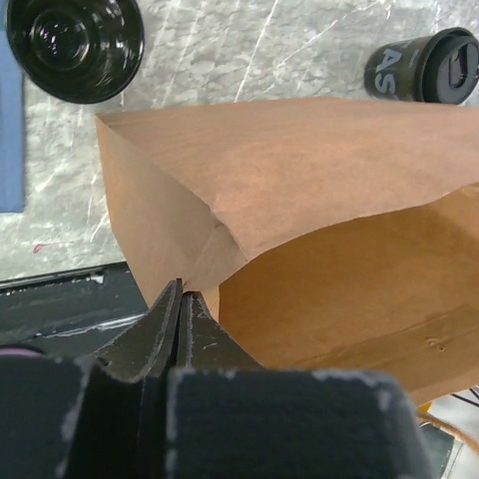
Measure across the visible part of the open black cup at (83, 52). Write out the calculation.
Real size ≈ 8.5 cm
Edges: (12, 52), (143, 52)
Size in pixels = 143 - 12 = 131 px
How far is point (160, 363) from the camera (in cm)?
7.3
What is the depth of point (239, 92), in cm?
42.9
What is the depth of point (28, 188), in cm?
37.1
